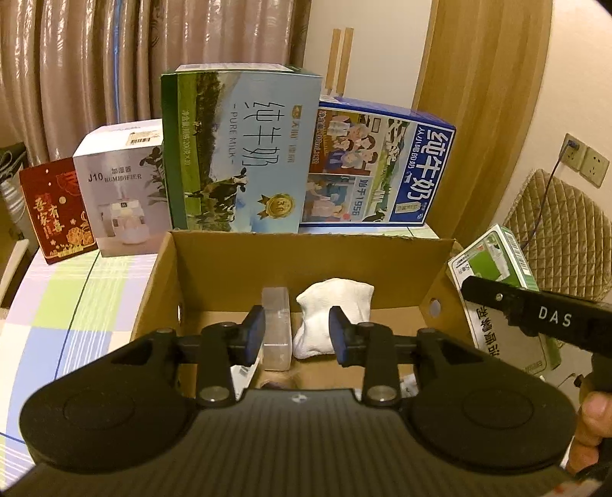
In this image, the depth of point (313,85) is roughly 33 centimeters.
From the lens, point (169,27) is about 84 centimeters away.
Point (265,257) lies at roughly 30 centimeters from the camera.
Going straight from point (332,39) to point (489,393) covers 105 centimeters.
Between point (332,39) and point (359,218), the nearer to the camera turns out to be point (359,218).
